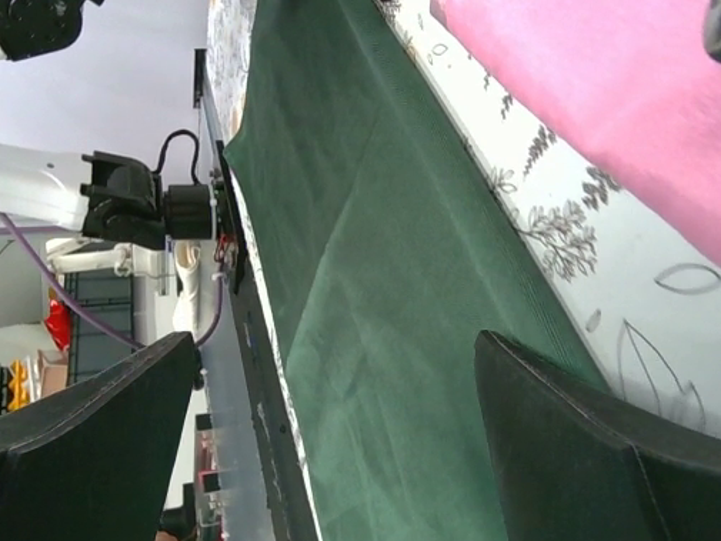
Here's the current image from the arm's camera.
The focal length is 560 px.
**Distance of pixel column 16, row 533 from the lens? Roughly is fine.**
7cm

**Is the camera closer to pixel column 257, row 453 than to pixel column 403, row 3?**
no

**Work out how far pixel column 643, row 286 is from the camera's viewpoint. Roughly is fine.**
11cm

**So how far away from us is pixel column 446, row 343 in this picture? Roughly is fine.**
18cm

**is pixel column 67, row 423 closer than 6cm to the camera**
no

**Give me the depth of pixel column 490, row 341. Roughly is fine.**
14cm

